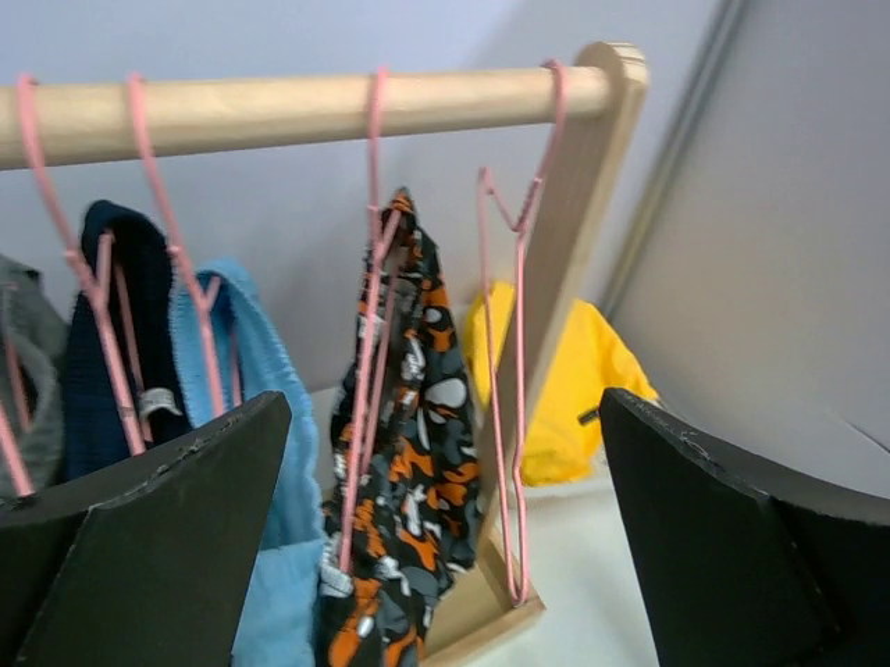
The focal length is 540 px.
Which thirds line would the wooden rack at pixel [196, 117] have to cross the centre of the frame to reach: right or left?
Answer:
right
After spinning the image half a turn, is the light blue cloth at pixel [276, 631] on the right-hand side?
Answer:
yes
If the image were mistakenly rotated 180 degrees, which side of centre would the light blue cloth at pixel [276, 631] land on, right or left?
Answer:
right
